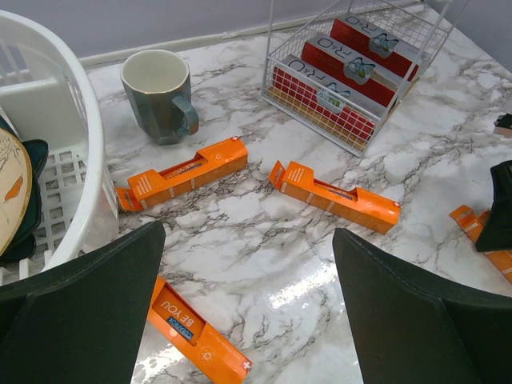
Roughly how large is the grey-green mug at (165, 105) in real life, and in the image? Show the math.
True size ≈ 12.7 cm
Opposite edges: (147, 50), (178, 143)
Apparent size = √((178 - 147)² + (143 - 50)²) = 98 px
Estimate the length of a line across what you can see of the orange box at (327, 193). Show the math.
True size ≈ 17.6 cm
Opposite edges: (272, 171), (397, 221)
Apparent size = √((397 - 272)² + (221 - 171)²) = 135 px
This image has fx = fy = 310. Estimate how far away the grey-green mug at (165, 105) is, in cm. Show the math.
Depth = focal length · true size / apparent size = 310 · 12.7 / 98 = 40.2 cm
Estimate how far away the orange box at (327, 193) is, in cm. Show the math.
Depth = focal length · true size / apparent size = 310 · 17.6 / 135 = 40.4 cm
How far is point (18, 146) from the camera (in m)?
0.339
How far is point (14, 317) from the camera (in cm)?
6.0
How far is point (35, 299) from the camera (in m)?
0.070
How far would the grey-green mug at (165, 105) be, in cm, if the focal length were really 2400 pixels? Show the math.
Depth = focal length · true size / apparent size = 2400 · 12.7 / 98 = 311.0 cm
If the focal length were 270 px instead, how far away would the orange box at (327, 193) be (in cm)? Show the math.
Depth = focal length · true size / apparent size = 270 · 17.6 / 135 = 35.2 cm
